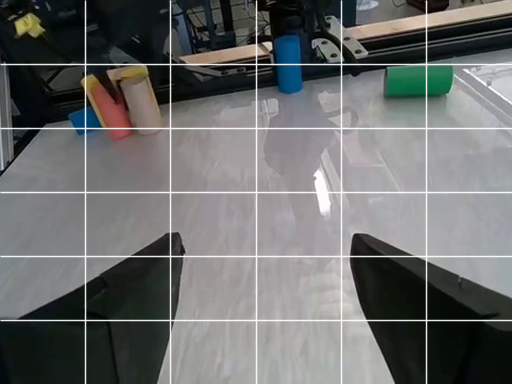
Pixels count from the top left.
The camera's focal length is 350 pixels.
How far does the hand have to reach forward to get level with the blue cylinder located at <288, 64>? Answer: Approx. 33.7 cm.
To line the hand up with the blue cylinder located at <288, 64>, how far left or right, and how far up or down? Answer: Move 5.2 cm to the right and 5.2 cm up to align with the blue cylinder located at <288, 64>.
